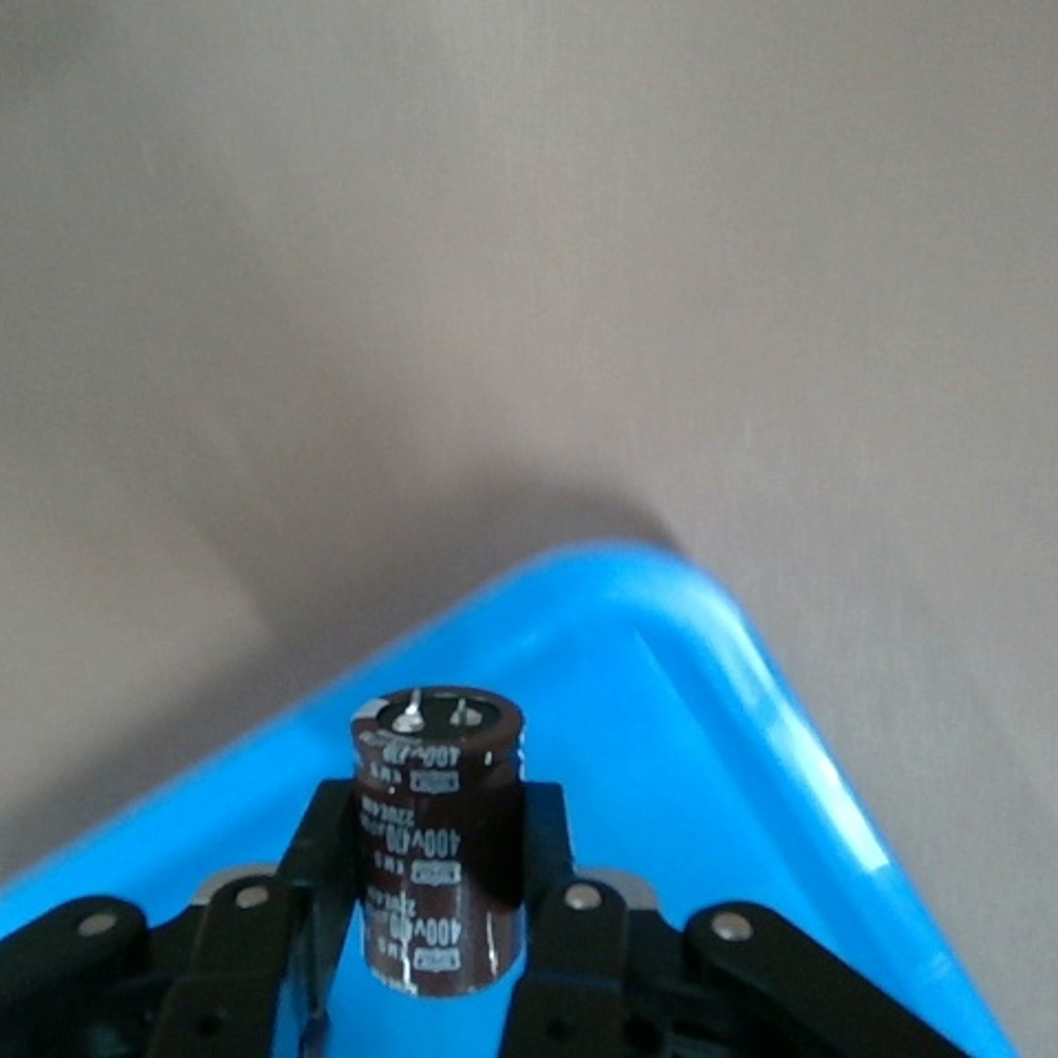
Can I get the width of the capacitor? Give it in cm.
Approximately 2.7 cm
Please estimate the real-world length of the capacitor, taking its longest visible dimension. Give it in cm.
Approximately 5.1 cm
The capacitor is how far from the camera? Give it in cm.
Approximately 13.4 cm
